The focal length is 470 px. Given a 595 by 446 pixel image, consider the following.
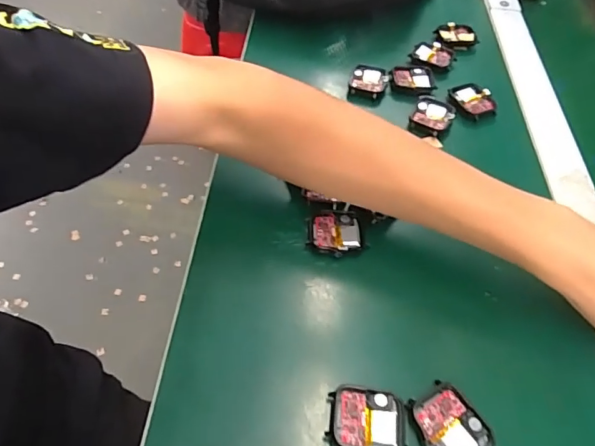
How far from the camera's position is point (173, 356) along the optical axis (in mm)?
319

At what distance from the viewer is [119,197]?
4.293 ft

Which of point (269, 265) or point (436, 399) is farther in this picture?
point (269, 265)

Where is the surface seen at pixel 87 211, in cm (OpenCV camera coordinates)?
(-58.0, -3.3, 126.8)

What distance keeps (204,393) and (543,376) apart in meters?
0.226

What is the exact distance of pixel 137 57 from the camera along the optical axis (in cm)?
27.7

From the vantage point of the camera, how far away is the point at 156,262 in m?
1.195

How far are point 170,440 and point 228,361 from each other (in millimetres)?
57

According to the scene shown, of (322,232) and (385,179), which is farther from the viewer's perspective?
(322,232)

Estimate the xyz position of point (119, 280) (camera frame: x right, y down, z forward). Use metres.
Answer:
(-0.444, 0.141, 1.157)

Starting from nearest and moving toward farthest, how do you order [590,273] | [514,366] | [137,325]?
1. [590,273]
2. [514,366]
3. [137,325]

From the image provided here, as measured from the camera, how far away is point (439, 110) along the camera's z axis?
461mm

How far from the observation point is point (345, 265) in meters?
0.363

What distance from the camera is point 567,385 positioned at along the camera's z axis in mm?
320

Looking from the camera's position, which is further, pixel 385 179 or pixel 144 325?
pixel 144 325

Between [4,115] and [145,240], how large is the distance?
103.8 cm

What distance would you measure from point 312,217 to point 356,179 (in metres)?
0.071

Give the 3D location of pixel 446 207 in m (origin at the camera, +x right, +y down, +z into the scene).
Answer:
(0.097, -0.011, 0.307)

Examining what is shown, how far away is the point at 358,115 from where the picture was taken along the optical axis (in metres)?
0.316

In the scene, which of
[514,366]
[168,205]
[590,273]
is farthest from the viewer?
[168,205]

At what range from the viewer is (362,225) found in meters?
0.377

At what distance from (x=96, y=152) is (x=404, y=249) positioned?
0.775 feet

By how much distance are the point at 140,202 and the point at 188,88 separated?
3.519ft
